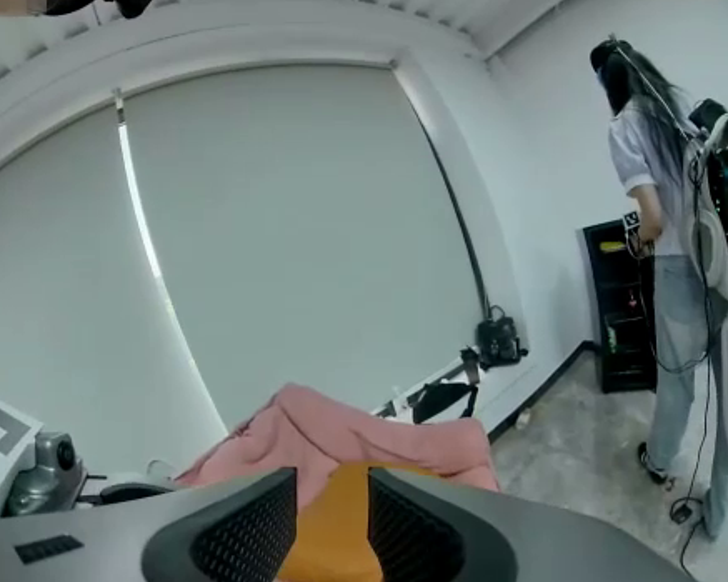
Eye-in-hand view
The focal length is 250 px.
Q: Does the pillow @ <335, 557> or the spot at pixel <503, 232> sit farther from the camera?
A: My answer is the spot at pixel <503, 232>.
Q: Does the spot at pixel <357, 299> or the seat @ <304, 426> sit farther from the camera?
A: My answer is the spot at pixel <357, 299>.
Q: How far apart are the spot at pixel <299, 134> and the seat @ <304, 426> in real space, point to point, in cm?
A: Best guess: 132.1 cm.
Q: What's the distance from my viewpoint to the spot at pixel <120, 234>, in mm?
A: It's about 786 mm away.
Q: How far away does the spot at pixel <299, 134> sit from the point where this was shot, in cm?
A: 118.0 cm, roughly.
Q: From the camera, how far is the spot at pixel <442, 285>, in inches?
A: Maybe 57.6 in.
